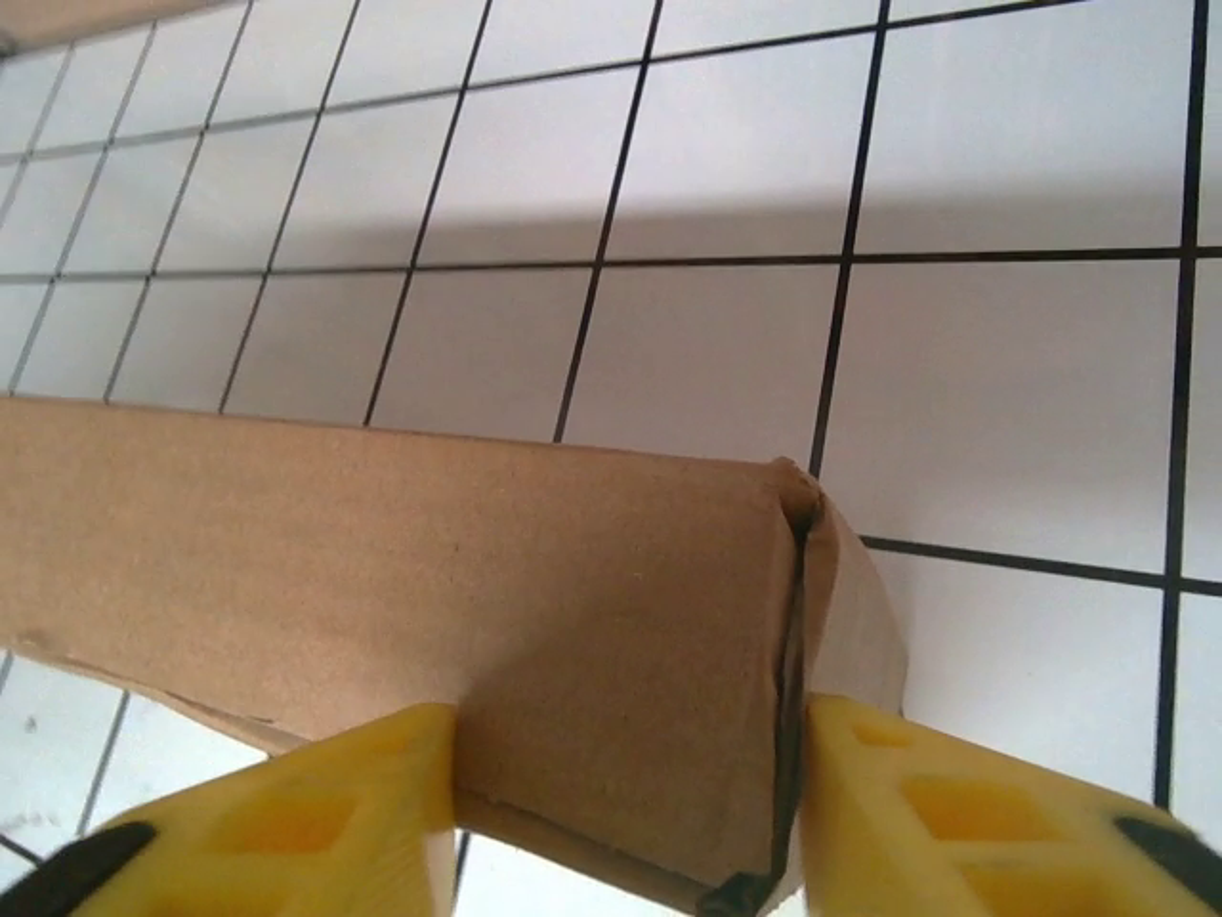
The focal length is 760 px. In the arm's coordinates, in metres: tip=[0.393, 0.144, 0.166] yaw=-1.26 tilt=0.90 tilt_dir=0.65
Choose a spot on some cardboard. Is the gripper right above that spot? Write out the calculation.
Cardboard: at (625, 616)
Where the gripper would land: (627, 744)
Error right in the picture ≈ 0.005 m
Error up in the picture ≈ 0.013 m
Picture right, in the arm's axes = (cos(yaw), sin(yaw)) = (cos(-1.26), sin(-1.26)) = (0.306, -0.952)
Picture up, in the arm's axes = (-sin(yaw), cos(yaw)) = (0.952, 0.306)
Move = error right · picture right + error up · picture up = 0.005 · (0.306, -0.952) + 0.013 · (0.952, 0.306) = (0.014, -0.001) m
New position = tip + move = (0.393, 0.144) + (0.014, -0.001) = (0.407, 0.143) m
Length of the move = √(0.014² + (-0.001)²) = 0.014 m
Lined up (within 0.02 m)? 0.014 < 0.02, so yes
